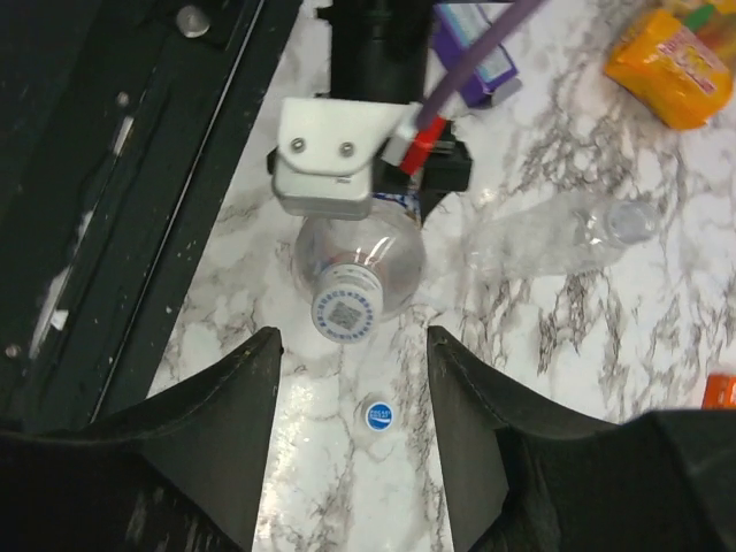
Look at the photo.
Suppose the bottle at pixel (576, 232) was accidentally set down in the cap at pixel (349, 298)'s spot. To return it, should it go right or left in this view?
Right
Working left-to-right across the frame, which of the cap at pixel (349, 298) and the bottle at pixel (576, 232) gets handled last, the bottle at pixel (576, 232) or the cap at pixel (349, 298)?
The bottle
To stretch a string straight from the camera to one object, which needs the longer string, the bottle at pixel (576, 232) or the cap at pixel (349, 298)?
The bottle
